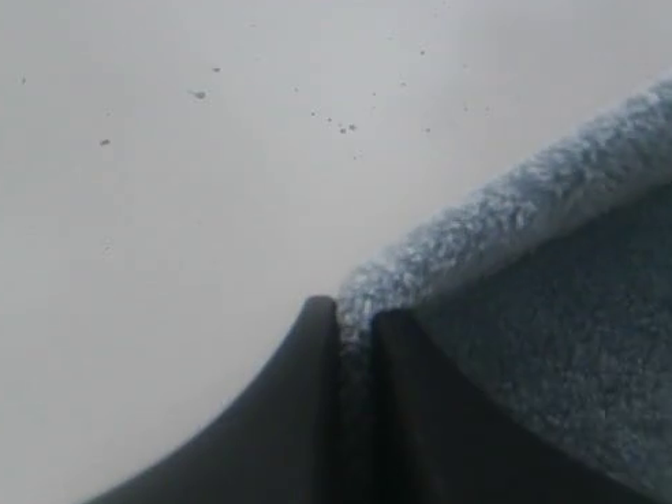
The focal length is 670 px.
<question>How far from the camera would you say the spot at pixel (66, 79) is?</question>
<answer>53.4 cm</answer>
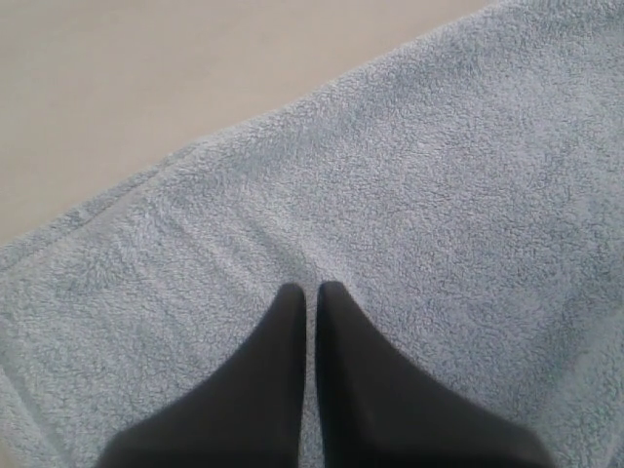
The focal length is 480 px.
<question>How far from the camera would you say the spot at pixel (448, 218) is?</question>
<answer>29.1 cm</answer>
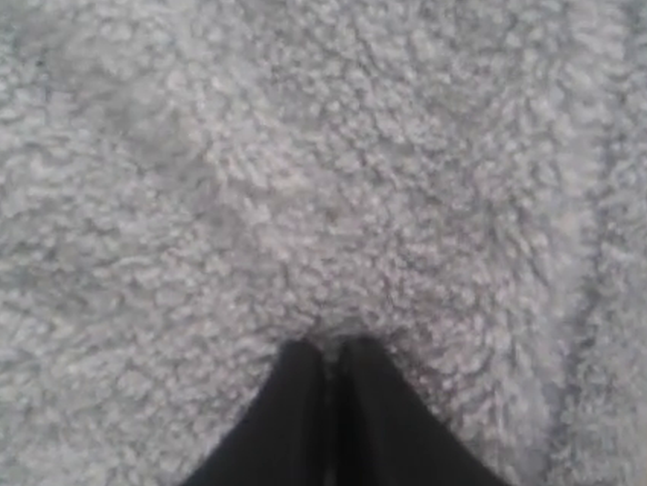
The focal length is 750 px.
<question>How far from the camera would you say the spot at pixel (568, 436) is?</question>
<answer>12.4 cm</answer>
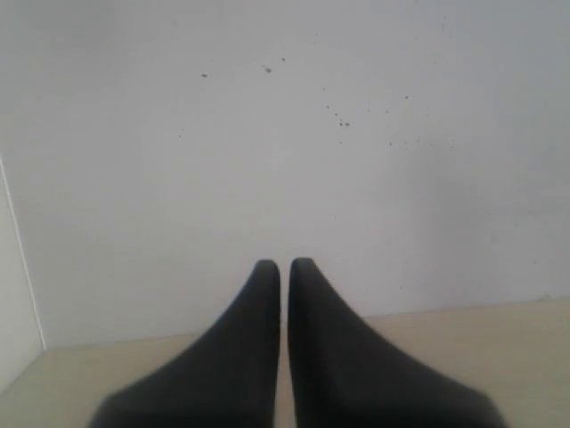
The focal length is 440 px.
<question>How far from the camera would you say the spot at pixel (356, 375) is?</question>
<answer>6.2 cm</answer>
